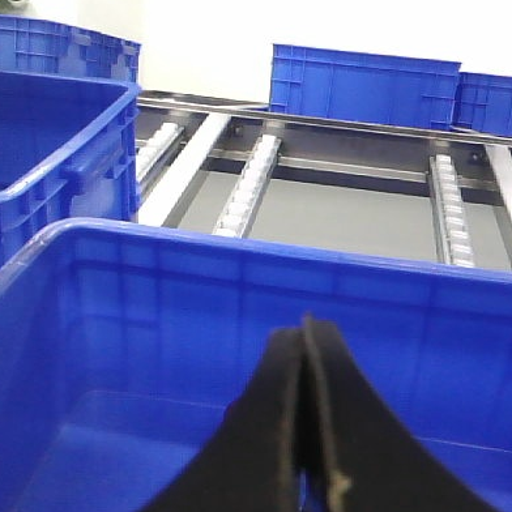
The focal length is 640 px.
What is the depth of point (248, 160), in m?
1.039
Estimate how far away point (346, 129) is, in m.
1.129
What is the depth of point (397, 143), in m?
1.126
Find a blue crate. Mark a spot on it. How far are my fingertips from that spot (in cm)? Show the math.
Where the fingertips would meet: at (307, 374), depth ~ 11.7 cm
Blue crate: at (319, 82), depth ~ 149.3 cm
Ahead = object depth - fingertip depth = 149.3 - 11.7 = 137.6 cm
Right of the fingertips ~ 6.2 cm
Down from the fingertips ~ -29.9 cm
Straight-line distance = sqrt(ahead**2 + right**2 + down**2) = sqrt(137.6**2 + 6.2**2 + (-29.9)**2) = 140.9 cm
